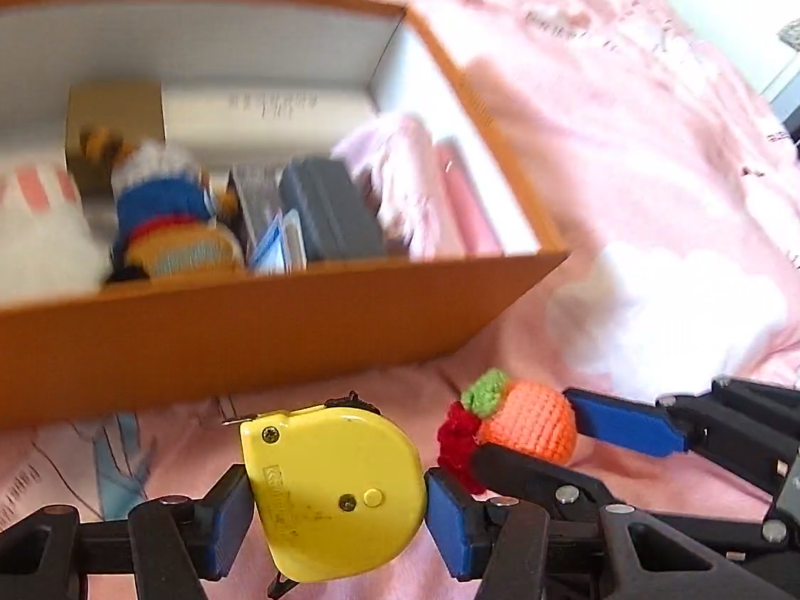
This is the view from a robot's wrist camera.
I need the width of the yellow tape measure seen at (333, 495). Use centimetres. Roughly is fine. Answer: It's about 4 centimetres across.
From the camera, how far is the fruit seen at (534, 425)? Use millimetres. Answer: Around 186 millimetres.
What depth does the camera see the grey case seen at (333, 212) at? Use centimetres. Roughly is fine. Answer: It's roughly 25 centimetres from the lens.
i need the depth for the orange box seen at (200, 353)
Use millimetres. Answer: Roughly 211 millimetres from the viewpoint.
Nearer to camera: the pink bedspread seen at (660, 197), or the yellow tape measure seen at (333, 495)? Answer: Looks like the yellow tape measure.
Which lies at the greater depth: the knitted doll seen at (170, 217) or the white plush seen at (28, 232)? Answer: The farther one is the knitted doll.
